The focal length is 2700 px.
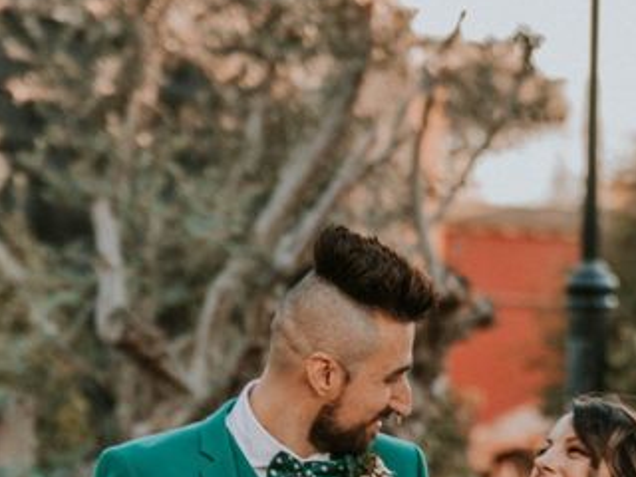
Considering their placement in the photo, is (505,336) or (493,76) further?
(505,336)

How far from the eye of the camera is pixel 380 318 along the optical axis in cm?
449

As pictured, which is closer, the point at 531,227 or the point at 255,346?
the point at 255,346

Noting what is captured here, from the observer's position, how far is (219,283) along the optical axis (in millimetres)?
11032

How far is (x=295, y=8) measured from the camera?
11.7 metres

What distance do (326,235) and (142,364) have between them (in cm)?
623

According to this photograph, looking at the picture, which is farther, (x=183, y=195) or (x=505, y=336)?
(x=505, y=336)

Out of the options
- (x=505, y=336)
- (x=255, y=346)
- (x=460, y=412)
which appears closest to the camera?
(x=255, y=346)

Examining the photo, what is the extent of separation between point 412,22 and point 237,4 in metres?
0.80

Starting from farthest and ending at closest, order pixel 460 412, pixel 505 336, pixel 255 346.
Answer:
pixel 505 336
pixel 460 412
pixel 255 346

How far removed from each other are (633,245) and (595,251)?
926cm

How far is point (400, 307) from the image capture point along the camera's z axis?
450 centimetres

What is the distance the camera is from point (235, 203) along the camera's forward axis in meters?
11.7

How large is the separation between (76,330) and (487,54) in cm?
226

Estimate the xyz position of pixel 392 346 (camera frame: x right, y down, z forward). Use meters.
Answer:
(0.12, 0.18, 4.49)

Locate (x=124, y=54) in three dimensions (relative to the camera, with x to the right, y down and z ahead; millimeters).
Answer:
(-853, -810, 11880)

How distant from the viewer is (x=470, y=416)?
557 inches

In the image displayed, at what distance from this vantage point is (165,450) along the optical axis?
4622 mm

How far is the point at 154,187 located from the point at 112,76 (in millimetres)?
578

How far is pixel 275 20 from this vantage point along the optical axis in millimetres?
11908

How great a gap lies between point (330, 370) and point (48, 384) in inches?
286

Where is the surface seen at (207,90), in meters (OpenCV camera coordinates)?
(-0.54, -0.73, 13.25)

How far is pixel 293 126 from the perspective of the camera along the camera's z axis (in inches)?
485
